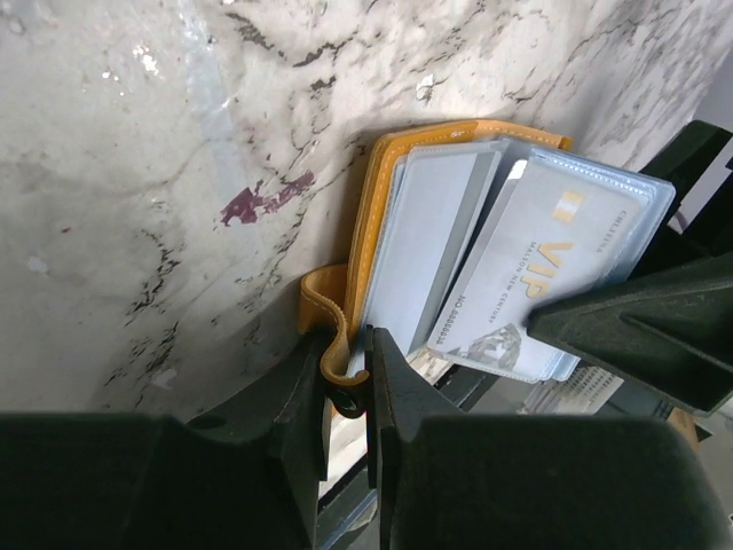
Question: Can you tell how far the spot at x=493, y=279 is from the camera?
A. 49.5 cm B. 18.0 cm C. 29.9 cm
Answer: B

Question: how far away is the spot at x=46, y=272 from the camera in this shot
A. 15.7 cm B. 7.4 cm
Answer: B

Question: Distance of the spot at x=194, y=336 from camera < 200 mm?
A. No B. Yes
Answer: B

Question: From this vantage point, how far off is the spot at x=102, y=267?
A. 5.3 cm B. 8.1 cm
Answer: B

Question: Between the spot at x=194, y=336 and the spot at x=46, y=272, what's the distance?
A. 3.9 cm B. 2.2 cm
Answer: A

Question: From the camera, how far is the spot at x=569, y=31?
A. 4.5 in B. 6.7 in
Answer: B

